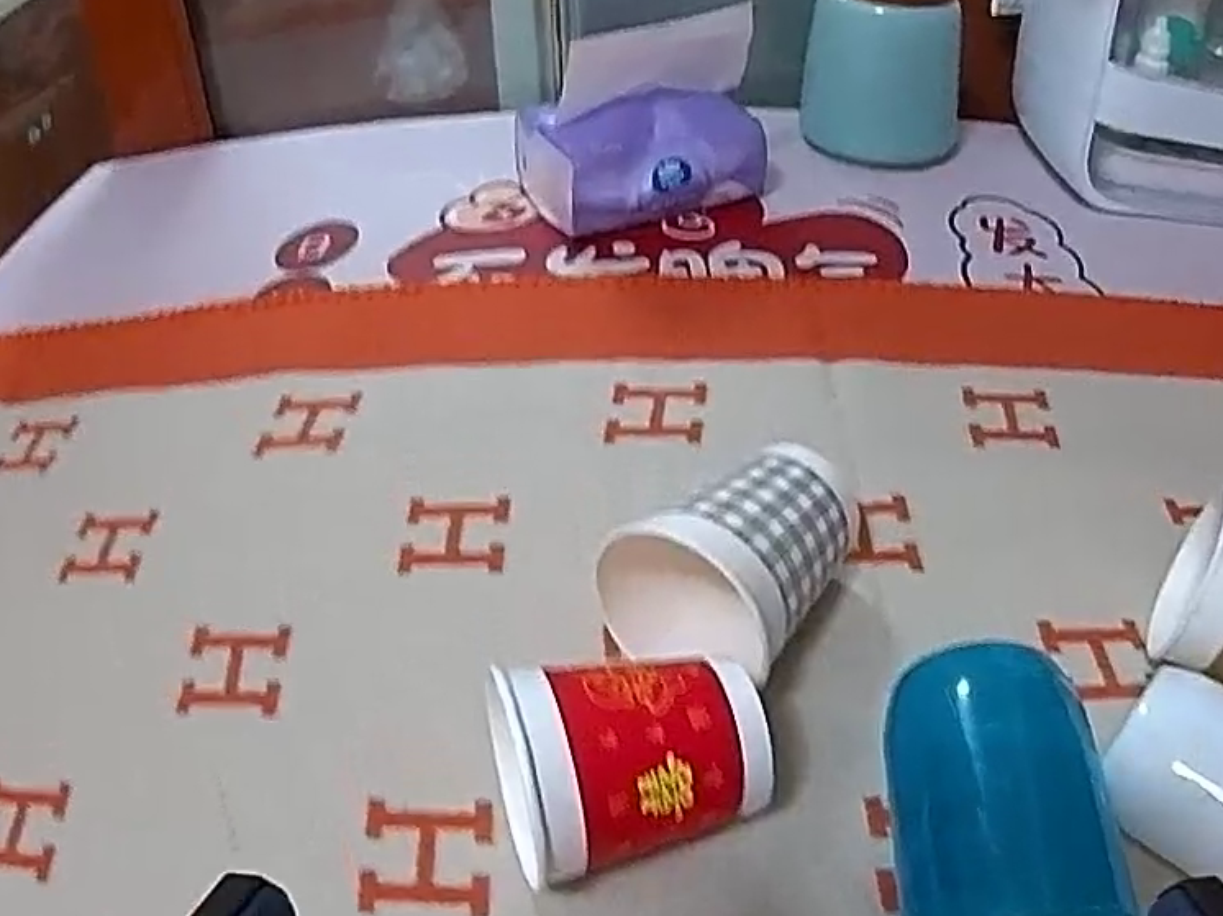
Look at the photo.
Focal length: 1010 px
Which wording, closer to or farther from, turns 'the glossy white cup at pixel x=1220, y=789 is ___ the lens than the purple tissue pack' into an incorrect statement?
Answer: farther from
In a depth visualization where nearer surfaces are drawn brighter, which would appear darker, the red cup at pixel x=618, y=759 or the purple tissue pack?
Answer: the purple tissue pack
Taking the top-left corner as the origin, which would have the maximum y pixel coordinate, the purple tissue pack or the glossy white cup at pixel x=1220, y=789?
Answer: the glossy white cup
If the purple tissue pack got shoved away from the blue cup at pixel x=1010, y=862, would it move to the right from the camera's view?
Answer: no
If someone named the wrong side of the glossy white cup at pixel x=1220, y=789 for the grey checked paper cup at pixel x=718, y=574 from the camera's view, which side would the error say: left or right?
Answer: right
